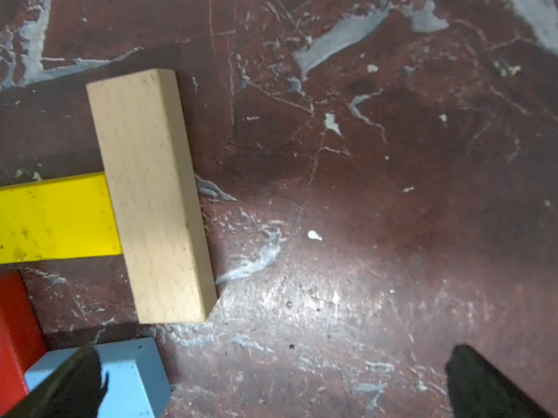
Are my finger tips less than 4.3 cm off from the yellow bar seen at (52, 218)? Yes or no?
no
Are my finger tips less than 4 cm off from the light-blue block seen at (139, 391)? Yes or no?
no
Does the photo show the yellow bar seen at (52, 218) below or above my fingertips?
above
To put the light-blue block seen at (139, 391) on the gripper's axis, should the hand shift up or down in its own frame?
down
